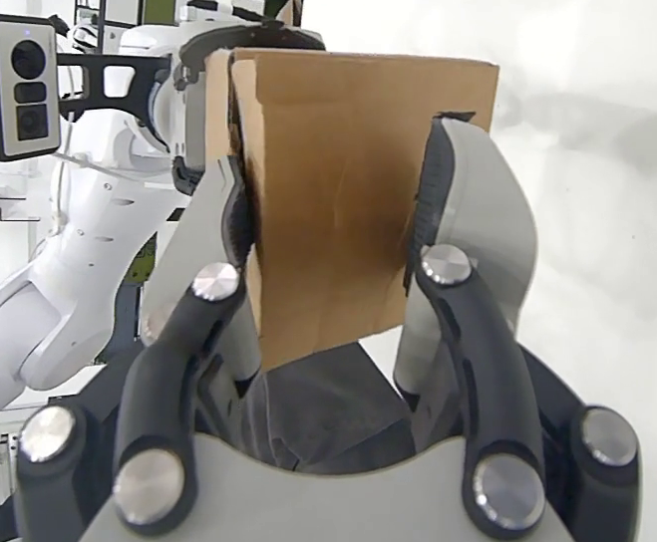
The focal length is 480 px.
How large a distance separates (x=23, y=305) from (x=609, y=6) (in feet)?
1.710

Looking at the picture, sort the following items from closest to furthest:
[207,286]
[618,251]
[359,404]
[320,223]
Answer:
[207,286] < [320,223] < [618,251] < [359,404]

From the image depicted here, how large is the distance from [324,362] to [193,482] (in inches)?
26.05

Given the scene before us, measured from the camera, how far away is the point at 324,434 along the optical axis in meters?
0.709

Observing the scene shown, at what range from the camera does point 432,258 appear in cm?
8.9

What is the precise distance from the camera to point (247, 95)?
10.8 centimetres

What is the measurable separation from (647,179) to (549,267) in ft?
0.255

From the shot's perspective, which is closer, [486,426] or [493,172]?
[486,426]

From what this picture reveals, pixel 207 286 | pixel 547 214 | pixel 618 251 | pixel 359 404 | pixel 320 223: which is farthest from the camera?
pixel 359 404

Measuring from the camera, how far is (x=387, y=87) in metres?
0.114

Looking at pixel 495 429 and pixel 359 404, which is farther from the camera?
pixel 359 404

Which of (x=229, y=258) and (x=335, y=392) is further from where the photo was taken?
(x=335, y=392)

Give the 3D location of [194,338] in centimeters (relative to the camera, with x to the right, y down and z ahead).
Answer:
(-2.2, 1.0, 8.3)

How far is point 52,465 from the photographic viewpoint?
0.075 m

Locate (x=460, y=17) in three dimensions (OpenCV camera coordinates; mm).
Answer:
(92, -177, 304)

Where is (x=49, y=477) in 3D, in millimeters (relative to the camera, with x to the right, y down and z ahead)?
(-39, 28, 74)

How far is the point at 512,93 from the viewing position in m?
0.275

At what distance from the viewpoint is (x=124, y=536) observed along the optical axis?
0.202ft

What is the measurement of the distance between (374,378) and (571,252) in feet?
1.599

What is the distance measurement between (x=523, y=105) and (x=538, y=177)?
0.149ft

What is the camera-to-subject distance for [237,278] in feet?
0.302

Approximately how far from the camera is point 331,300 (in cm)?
13.4

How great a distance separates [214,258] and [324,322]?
0.048m
